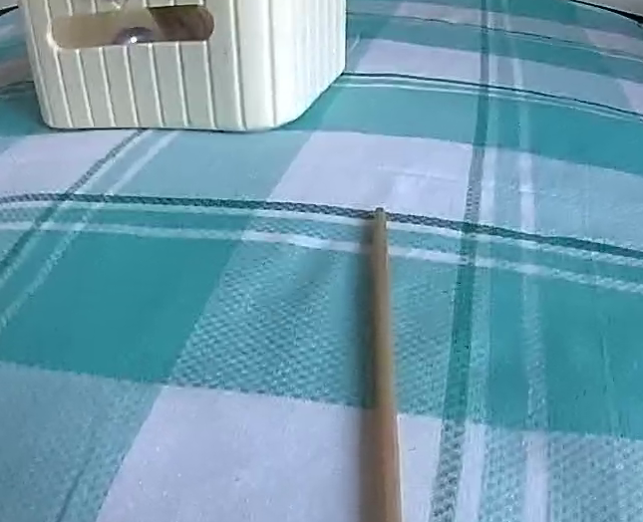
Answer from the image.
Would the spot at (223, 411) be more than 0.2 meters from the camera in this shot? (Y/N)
N
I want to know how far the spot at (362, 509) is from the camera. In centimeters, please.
Around 12.9 centimeters.
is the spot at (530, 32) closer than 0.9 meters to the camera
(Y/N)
Y
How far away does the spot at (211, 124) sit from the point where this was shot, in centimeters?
The spot at (211, 124) sits about 29.8 centimeters away.
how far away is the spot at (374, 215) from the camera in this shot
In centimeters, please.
23.2 centimeters, roughly.
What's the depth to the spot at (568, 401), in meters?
Somewhere near 0.154 meters.
